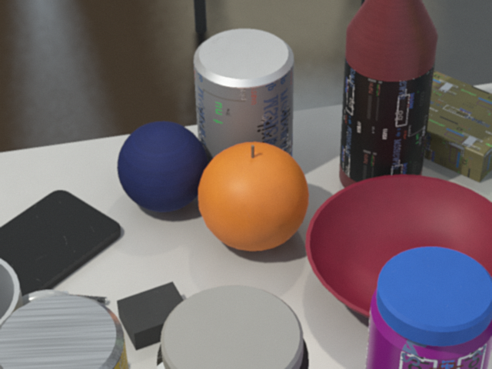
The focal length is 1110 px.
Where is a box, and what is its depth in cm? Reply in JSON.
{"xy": [460, 127], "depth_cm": 87.7}
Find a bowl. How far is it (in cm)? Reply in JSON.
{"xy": [391, 229], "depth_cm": 82.2}
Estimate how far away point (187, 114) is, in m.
2.33
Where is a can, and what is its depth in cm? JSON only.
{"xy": [244, 91], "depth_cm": 79.3}
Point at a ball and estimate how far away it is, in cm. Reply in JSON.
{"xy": [161, 166], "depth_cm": 80.3}
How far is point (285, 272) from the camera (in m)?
0.80
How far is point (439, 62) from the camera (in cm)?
245.4
